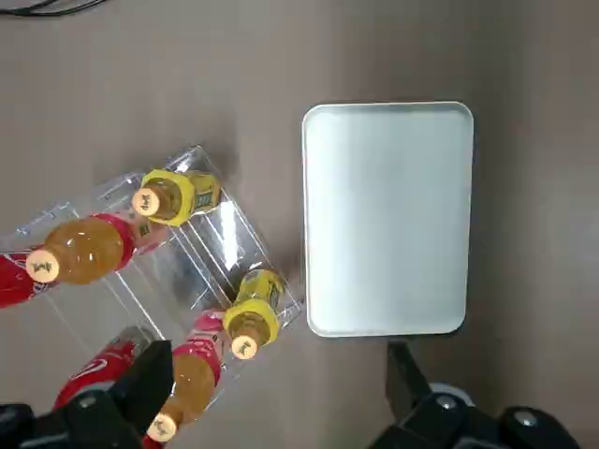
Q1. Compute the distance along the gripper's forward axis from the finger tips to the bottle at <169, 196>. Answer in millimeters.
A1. 246 millimeters

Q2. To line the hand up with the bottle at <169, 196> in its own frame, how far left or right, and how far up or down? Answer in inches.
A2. Left by 5.5 inches and up by 2.2 inches

